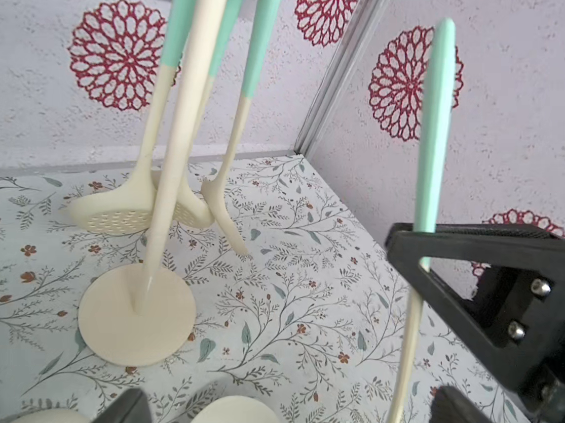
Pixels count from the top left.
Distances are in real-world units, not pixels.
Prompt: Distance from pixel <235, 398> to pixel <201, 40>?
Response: Roughly 342 mm in a straight line.

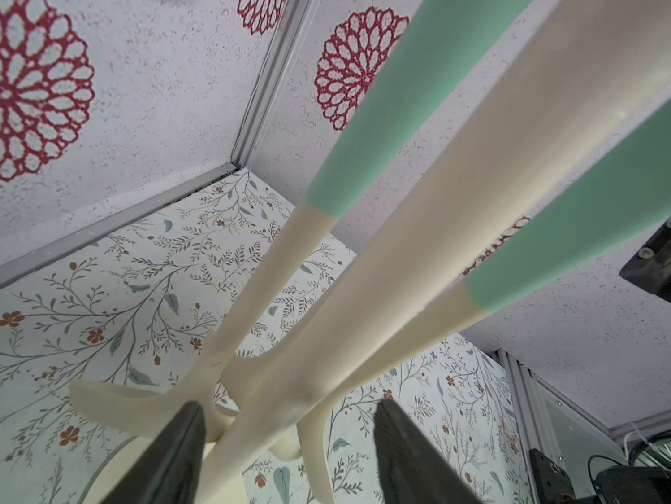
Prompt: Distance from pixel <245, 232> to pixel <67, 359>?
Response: Roughly 299 mm in a straight line.

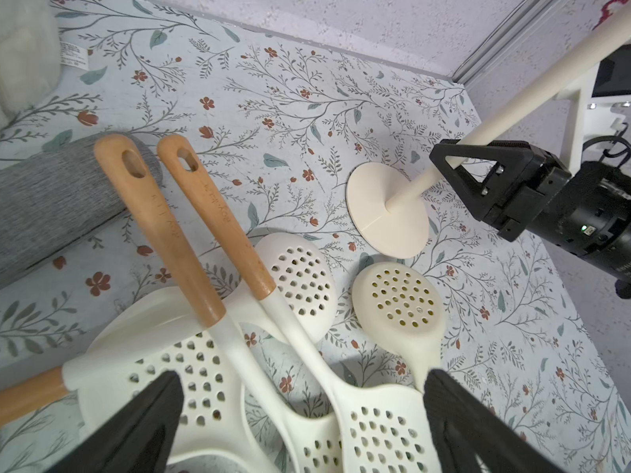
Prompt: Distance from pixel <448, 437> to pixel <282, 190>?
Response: Roughly 261 mm in a straight line.

